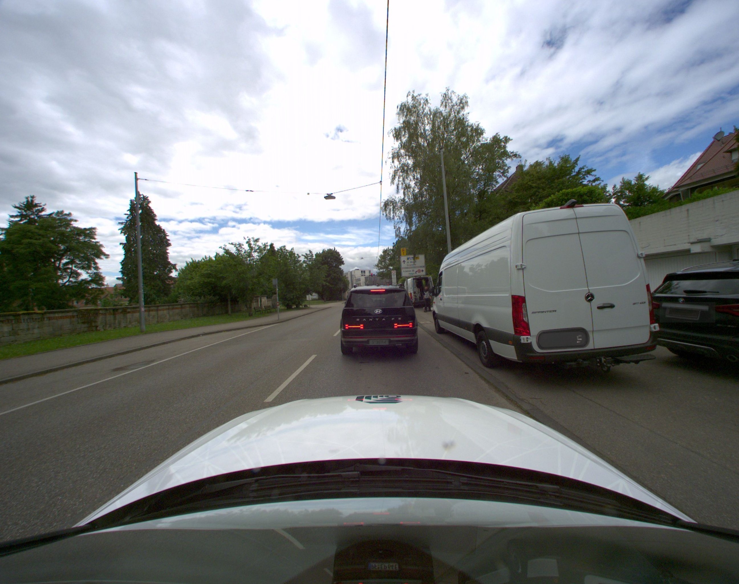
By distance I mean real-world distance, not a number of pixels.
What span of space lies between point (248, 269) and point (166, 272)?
118 ft

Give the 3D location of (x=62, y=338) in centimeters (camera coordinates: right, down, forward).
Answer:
(-1447, 221, 1279)

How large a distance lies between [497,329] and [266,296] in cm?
4282

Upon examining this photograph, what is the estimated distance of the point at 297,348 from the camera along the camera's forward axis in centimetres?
784

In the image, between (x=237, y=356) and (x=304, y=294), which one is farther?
(x=304, y=294)

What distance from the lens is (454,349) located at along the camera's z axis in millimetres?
6898

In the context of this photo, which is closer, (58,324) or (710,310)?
(710,310)

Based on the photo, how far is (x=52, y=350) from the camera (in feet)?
32.9

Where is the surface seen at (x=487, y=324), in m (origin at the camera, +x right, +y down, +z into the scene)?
(2.05, 0.61, 5.03)

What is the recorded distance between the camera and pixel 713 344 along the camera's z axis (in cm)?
380

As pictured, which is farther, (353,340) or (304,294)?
(304,294)

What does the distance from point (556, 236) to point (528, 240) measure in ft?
1.25

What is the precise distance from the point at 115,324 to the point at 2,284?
3526 centimetres

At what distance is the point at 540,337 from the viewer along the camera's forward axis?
3935 mm

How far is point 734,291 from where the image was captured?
3.66 meters

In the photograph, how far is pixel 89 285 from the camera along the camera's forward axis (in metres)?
43.6

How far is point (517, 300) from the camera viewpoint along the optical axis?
13.1ft

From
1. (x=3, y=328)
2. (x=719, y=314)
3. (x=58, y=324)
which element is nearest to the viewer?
(x=719, y=314)

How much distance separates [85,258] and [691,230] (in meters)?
57.7

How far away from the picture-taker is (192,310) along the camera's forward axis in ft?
78.6

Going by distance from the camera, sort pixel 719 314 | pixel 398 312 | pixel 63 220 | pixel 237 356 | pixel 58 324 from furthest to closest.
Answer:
1. pixel 63 220
2. pixel 58 324
3. pixel 237 356
4. pixel 398 312
5. pixel 719 314

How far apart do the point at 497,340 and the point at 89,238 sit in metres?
56.1

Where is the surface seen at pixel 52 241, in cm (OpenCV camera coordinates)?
(-4487, -668, 3852)
